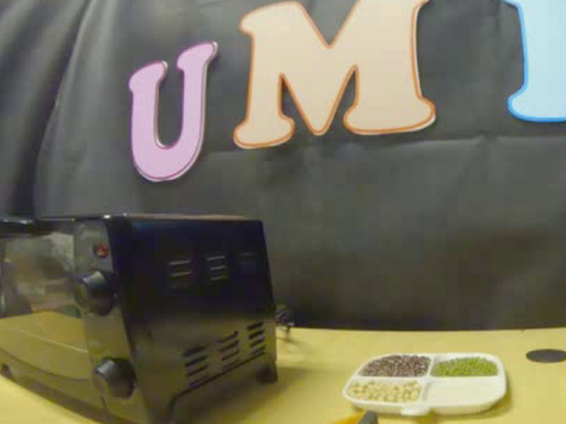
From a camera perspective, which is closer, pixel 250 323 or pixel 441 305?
pixel 250 323

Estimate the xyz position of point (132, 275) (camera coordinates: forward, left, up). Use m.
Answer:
(0.357, 0.126, -0.053)

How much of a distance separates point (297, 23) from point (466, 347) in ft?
2.365

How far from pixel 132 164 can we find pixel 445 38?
2.512 ft

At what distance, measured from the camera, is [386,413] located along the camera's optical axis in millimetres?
370

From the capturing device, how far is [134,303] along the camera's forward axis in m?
0.352

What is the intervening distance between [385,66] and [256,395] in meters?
0.604

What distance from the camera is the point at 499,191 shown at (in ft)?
2.115

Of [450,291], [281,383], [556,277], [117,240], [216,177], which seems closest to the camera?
[117,240]

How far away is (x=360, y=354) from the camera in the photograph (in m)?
0.624

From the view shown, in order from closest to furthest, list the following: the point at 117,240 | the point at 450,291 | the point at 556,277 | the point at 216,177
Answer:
the point at 117,240 → the point at 556,277 → the point at 450,291 → the point at 216,177

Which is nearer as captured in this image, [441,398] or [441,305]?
[441,398]

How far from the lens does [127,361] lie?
13.40 inches

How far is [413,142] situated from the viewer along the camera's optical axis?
71.9 centimetres

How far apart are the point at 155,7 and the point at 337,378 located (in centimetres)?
109.4

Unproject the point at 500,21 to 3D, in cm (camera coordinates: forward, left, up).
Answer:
(64.8, -32.4, 37.4)

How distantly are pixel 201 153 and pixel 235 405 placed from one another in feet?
2.050

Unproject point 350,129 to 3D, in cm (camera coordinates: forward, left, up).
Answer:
(77.4, -10.9, 15.9)

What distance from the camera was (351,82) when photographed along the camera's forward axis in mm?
771

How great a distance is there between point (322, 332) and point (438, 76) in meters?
0.536

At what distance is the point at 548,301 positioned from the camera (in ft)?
2.029

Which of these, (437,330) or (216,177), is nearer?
(437,330)

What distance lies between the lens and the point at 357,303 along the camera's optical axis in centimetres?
78.9
